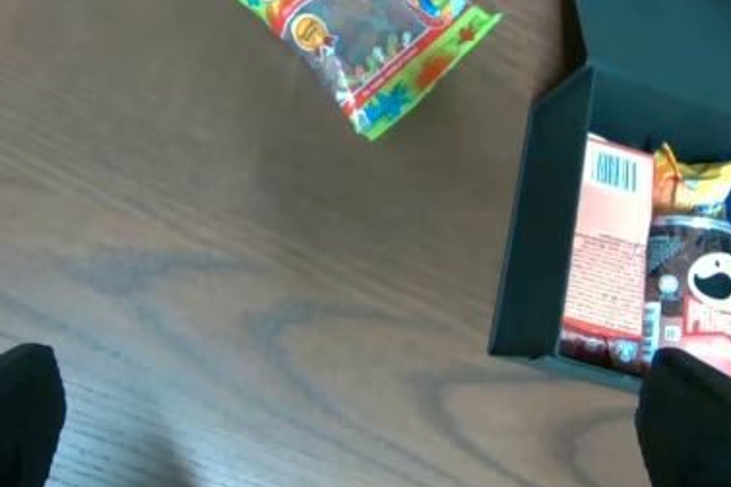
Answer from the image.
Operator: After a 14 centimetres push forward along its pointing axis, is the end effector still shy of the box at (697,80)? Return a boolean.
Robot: true
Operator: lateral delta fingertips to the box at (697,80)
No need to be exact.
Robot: 23 centimetres to the right
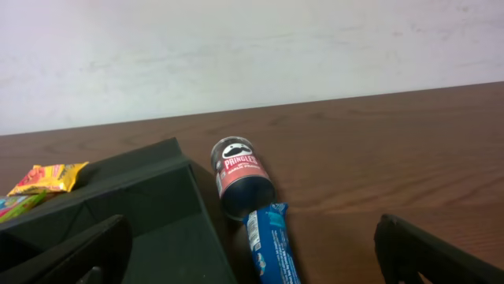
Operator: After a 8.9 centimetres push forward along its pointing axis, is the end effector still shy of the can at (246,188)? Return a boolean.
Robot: true
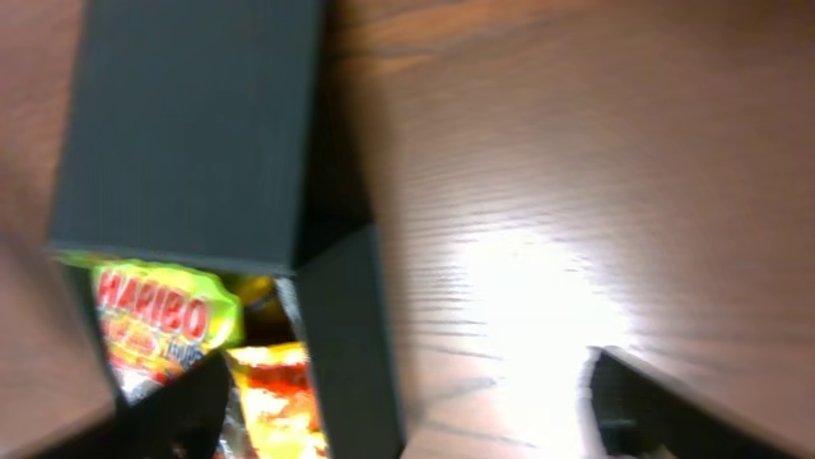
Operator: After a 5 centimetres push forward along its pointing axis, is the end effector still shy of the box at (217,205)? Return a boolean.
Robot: true
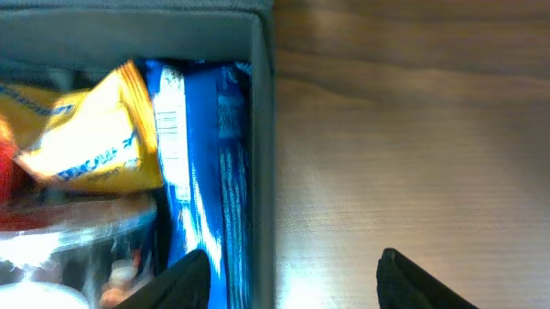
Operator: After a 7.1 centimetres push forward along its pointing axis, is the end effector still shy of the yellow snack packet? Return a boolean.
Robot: false
